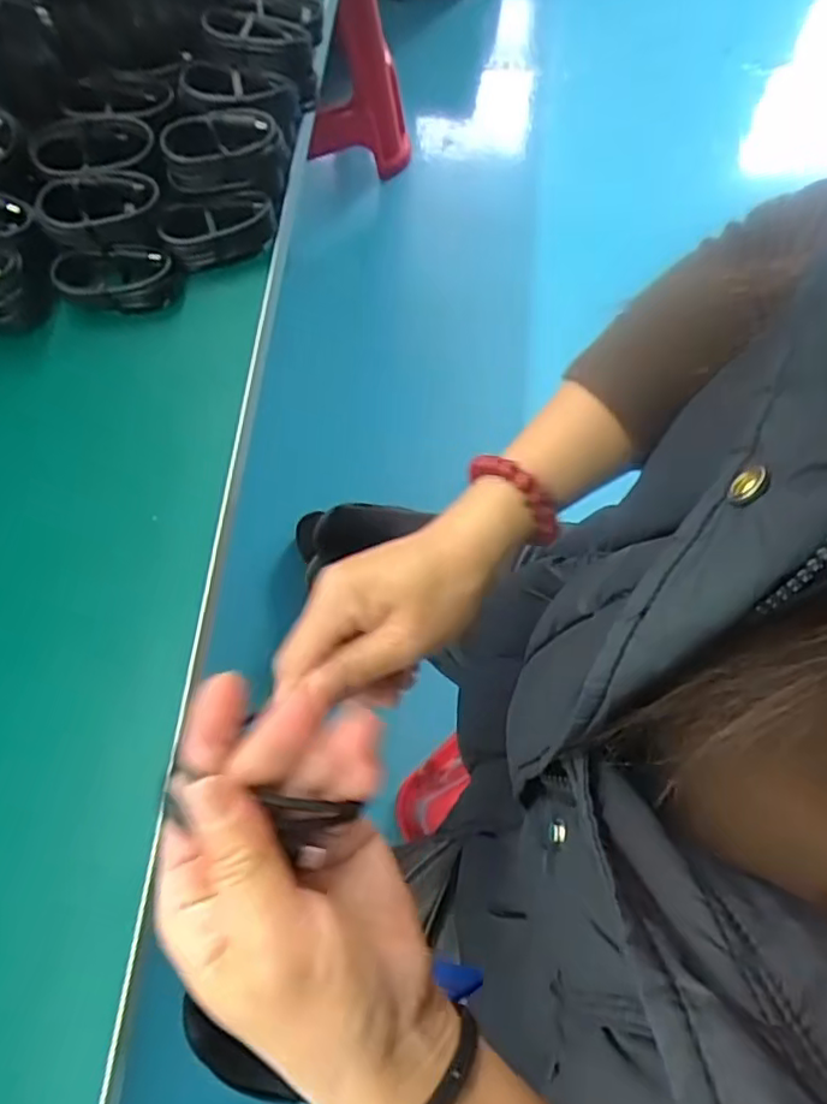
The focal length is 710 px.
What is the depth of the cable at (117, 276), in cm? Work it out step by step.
Endpoints: (50, 280), (184, 280)
Actual span: about 8.2 cm
Apparent span = 184 - 50 = 134 px
Distance from the camera = focal length * actual span / apparent span = 710 * 8.2 / 134 = 43.4 cm
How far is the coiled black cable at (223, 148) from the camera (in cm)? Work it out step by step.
Endpoints: (159, 149), (288, 154)
Actual span: about 7.9 cm
Apparent span = sqrt((288 - 159)^2 + (154 - 149)^2) = 129 px
Distance from the camera = focal length * actual span / apparent span = 710 * 7.9 / 129 = 43.5 cm
